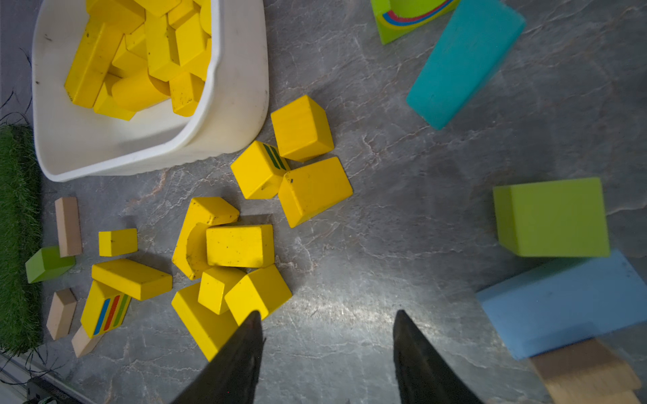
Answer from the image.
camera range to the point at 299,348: 17.9cm
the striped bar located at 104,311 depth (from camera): 24.8cm
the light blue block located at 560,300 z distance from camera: 10.7cm
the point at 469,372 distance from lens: 13.3cm
